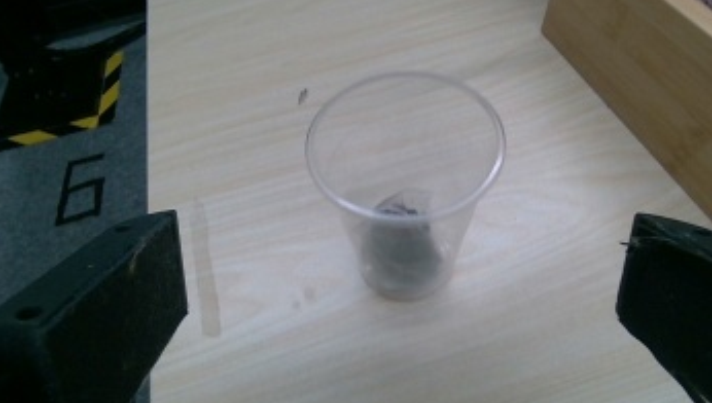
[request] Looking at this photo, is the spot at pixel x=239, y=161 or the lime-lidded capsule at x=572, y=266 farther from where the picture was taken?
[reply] I can't answer that: there isn't a lime-lidded capsule in the photo.
[request] Check whether the distance from the camera to the cup at x=404, y=177 is below 0.3 m.
[reply] Yes
